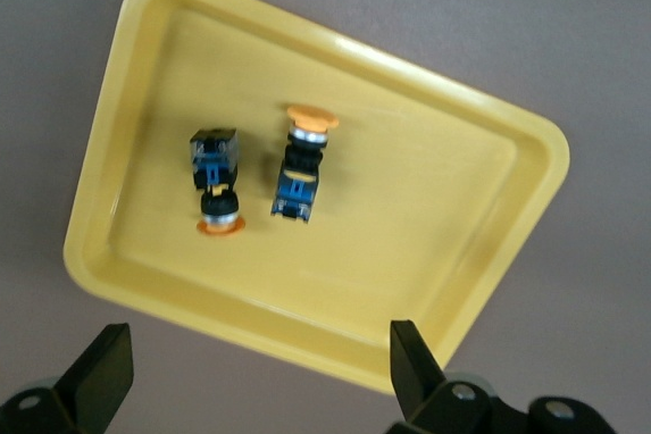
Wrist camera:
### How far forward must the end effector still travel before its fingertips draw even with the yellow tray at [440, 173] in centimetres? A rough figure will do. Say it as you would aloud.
Nineteen centimetres.

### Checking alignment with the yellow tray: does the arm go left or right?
Right.

